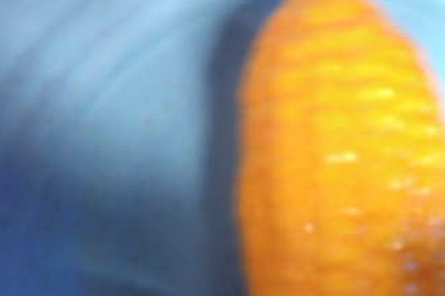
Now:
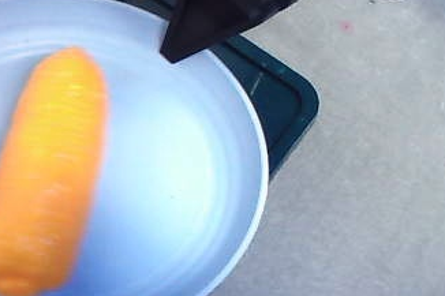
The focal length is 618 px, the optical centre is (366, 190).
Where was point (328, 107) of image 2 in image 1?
out of view
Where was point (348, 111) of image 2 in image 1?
out of view
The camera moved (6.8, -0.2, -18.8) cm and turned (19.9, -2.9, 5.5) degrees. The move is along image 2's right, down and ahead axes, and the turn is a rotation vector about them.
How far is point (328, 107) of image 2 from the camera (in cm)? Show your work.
Same point in image 1: out of view, so can't triangulate
Estimated depth: about 44.7 cm
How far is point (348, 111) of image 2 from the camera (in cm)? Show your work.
Same point in image 1: out of view, so can't triangulate
Estimated depth: about 45.1 cm
